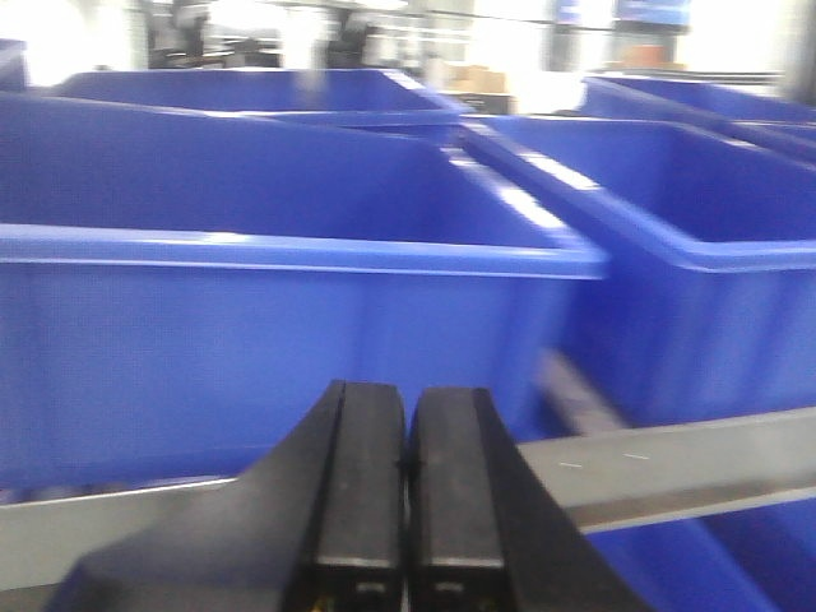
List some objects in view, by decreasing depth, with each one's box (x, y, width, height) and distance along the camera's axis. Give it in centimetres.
- blue plastic bin: [581, 76, 235, 59], 139.4 cm
- blue plastic bin: [52, 69, 416, 75], 94.8 cm
- blue plastic bin: [731, 122, 85, 42], 89.6 cm
- blue plastic bin: [464, 117, 352, 309], 45.4 cm
- blue plastic bin: [0, 94, 603, 394], 34.9 cm

